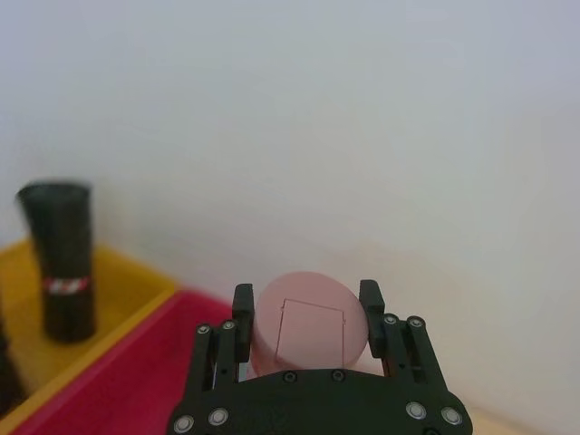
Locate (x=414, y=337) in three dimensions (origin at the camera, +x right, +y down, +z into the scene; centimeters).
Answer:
(4.6, 4.5, 13.4)

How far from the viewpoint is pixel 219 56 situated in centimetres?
27.4

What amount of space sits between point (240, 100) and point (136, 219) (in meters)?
0.185

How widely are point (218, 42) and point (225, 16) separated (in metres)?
0.018

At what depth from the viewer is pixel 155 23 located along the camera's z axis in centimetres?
28.6

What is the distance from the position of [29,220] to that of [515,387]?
40.7 centimetres

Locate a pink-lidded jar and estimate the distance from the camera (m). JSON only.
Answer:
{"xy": [304, 320], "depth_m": 0.137}

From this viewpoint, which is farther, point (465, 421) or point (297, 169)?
point (297, 169)

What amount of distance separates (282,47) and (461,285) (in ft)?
0.701

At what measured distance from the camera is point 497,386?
278mm

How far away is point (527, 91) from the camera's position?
0.198 m

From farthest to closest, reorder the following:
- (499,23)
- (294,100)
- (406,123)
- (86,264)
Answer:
(86,264), (294,100), (406,123), (499,23)

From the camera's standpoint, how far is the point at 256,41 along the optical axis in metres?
0.256

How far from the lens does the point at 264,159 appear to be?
29.0cm

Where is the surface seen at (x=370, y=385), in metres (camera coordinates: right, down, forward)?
(0.023, 0.048, 0.102)

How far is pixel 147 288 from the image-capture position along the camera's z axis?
369 mm

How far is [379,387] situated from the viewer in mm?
101

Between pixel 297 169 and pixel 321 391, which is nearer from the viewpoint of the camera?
pixel 321 391
